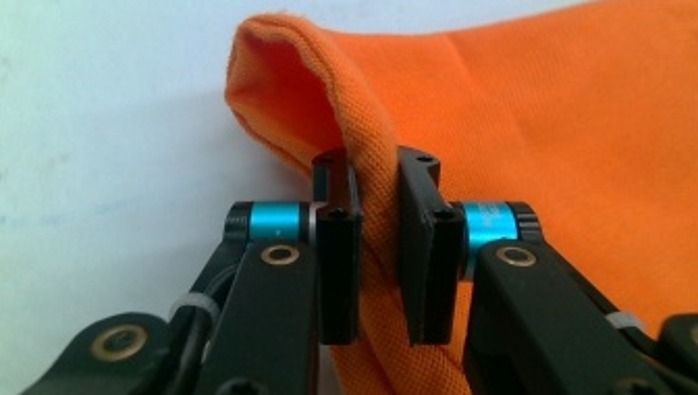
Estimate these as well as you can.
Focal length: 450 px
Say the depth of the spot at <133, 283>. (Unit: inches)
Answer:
4.2
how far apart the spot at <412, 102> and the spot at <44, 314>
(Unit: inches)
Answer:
4.6
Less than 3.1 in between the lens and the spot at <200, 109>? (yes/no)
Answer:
no
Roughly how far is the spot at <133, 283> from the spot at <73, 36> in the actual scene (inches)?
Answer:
3.6
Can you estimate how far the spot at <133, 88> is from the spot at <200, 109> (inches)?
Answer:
0.9
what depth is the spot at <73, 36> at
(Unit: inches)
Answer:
5.6
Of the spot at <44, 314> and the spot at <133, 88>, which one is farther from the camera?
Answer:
spot at <133, 88>
